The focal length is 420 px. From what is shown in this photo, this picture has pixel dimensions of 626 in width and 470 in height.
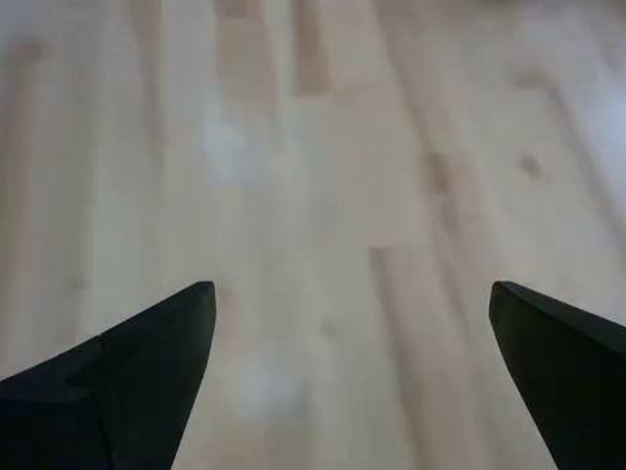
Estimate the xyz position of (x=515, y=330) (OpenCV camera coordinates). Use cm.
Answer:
(4.6, 2.2, 9.4)

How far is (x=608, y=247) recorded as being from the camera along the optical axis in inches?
10.65

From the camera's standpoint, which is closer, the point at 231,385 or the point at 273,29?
the point at 231,385

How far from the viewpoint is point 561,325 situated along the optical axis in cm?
7.9

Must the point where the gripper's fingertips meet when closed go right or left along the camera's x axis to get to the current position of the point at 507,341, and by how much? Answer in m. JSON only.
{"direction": "right", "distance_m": 0.032}

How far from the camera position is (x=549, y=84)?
1.061ft

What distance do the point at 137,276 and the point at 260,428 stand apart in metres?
0.119

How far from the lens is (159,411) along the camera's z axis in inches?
3.08

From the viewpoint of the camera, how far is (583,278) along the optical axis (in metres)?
0.263

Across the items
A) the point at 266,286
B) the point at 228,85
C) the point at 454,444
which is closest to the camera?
the point at 454,444

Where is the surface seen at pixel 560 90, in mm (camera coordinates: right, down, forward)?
(191, -112, 321)

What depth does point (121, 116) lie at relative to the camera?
31.5 cm

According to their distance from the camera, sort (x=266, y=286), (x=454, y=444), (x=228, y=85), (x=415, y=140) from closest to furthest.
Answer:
(x=454, y=444) < (x=266, y=286) < (x=415, y=140) < (x=228, y=85)

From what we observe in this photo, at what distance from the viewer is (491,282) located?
263mm

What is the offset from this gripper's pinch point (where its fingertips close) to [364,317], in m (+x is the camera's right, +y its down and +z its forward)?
(0.017, 0.032, 0.147)

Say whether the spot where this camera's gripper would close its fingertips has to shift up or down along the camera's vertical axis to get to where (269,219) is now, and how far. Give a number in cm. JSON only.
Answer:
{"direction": "up", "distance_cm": 2.8}

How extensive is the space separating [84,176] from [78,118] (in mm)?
52

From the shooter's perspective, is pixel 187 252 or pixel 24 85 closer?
pixel 187 252

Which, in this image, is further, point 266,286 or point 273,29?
point 273,29

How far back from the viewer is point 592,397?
7.2 centimetres

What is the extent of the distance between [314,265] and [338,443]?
10.2 cm

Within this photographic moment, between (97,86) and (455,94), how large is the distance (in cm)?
27.4

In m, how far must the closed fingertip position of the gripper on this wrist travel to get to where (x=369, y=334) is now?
0.150

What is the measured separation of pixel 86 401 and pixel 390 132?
0.922ft

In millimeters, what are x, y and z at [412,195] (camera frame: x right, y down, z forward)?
(68, -27, 287)

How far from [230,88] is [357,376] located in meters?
0.227

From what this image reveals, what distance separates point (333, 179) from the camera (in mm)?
293
